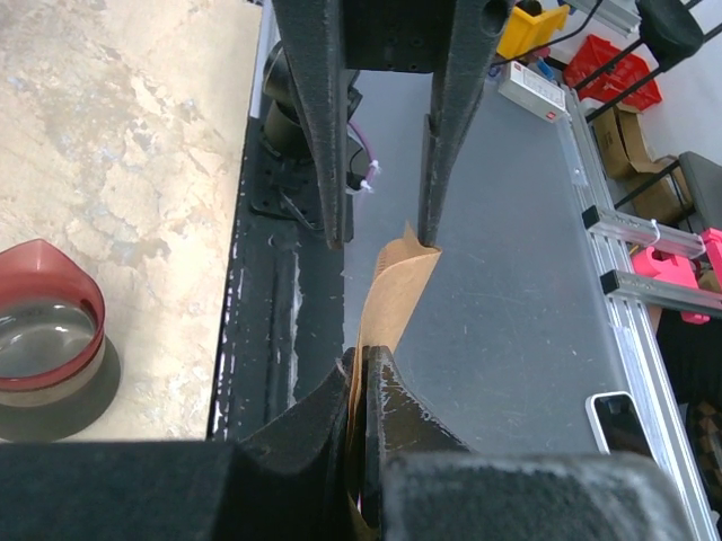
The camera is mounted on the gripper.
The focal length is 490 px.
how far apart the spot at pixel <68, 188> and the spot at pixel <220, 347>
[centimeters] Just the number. 19.1
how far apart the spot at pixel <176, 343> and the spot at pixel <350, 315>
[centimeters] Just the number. 16.1
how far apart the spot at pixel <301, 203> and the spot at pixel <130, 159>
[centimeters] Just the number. 16.6
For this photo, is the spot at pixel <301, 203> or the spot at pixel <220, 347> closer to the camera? spot at pixel <220, 347>
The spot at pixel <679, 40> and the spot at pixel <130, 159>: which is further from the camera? spot at pixel <679, 40>
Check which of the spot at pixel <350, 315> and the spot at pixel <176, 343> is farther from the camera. spot at pixel <350, 315>
